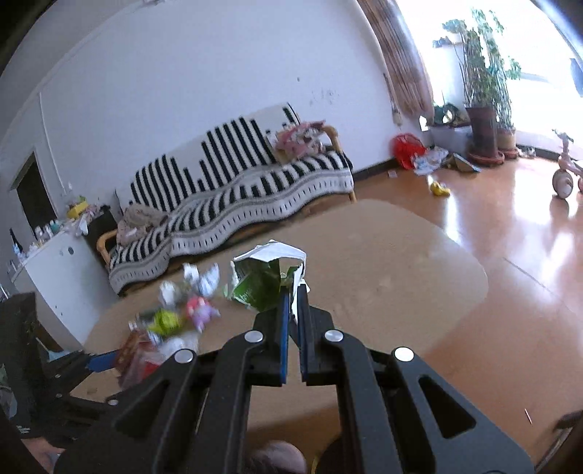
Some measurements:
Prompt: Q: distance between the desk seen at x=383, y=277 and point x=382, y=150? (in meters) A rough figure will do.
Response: About 2.09 meters apart.

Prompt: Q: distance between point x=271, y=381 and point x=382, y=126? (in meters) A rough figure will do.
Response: About 2.43 meters apart.

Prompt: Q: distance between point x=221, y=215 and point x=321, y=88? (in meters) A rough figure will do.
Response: About 1.49 meters apart.

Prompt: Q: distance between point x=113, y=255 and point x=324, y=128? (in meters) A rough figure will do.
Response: About 1.59 meters apart.

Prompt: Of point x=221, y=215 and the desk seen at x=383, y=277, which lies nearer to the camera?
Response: The desk seen at x=383, y=277 is nearer the lens.

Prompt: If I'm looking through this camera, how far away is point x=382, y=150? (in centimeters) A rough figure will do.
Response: About 206 centimeters.

